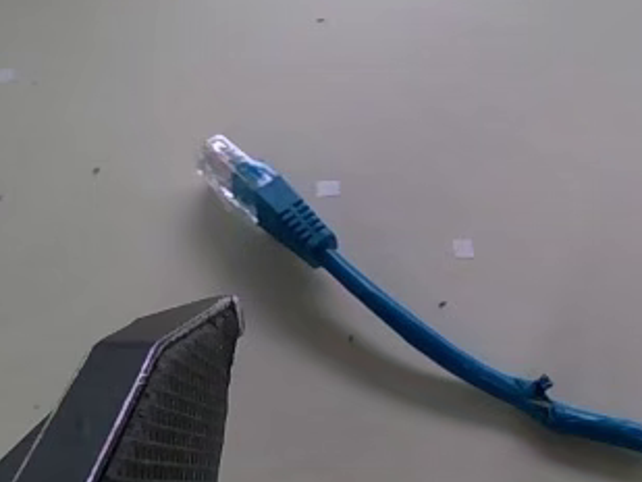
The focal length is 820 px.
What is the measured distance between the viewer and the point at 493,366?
168 mm

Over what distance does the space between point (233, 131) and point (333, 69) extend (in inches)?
1.34

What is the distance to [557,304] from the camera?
17.6 cm

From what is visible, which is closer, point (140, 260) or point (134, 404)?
point (134, 404)

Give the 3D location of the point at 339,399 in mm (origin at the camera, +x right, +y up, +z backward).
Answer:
(4, -32, -166)

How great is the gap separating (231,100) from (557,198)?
0.285ft

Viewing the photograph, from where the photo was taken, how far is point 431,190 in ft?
0.646

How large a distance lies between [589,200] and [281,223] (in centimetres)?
7.4

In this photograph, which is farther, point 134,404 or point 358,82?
point 358,82

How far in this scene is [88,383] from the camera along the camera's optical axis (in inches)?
2.92

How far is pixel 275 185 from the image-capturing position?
18.5 centimetres

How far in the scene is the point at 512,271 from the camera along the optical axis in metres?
0.182

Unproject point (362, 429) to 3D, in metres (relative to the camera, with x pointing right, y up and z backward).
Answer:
(0.008, -0.037, -0.161)

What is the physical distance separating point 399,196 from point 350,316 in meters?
0.035

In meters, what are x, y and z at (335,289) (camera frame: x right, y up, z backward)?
(0.003, -0.011, -0.182)

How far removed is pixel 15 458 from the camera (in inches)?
2.63

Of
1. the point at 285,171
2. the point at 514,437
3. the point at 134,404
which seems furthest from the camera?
the point at 285,171

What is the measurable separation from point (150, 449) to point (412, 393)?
0.101m

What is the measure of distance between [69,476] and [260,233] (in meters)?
0.130

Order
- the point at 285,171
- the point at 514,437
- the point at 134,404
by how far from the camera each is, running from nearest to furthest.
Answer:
the point at 134,404 → the point at 514,437 → the point at 285,171

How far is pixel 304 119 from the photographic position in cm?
21.2

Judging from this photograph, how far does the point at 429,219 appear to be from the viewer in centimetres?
19.2
